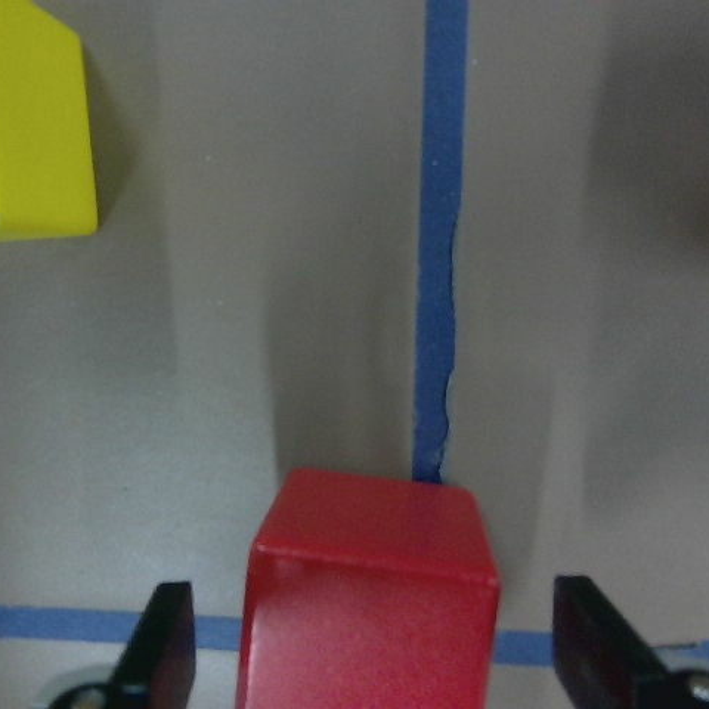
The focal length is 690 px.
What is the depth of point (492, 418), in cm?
17.5
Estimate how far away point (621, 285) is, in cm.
16.7
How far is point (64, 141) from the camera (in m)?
0.156
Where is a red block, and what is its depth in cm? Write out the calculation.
Location: (372, 582)
Edges: (248, 587), (495, 607)
Span in pixels = sqrt((495 - 248)^2 + (607 - 587)^2) = 248 px
Physical span ≈ 4.8 cm
Distance from the camera = focal length * physical span / span in pixels = 690 * 4.8 / 248 = 13.4 cm
